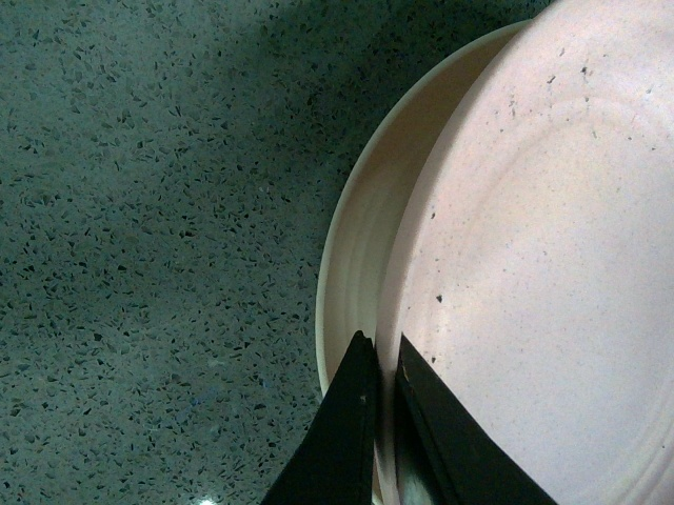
The depth at the cream plate at (363,220) is 14.3 centimetres.
The z-distance from the camera to the speckled desk at (137,209) is 15.1 centimetres.
Point (361,167) is at a depth of 13.4 centimetres.
Taking depth into account, the pink plate at (538,263) and point (613,374) are 5.7 centimetres apart.
